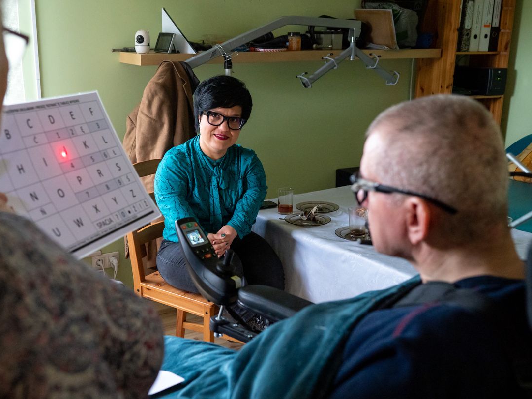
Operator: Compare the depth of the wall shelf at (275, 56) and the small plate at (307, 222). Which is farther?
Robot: wall shelf
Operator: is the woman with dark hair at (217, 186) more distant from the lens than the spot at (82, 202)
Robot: Yep
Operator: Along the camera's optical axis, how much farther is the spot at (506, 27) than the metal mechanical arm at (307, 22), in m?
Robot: 1.10
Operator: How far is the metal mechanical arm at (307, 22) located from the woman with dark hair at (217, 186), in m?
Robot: 0.87
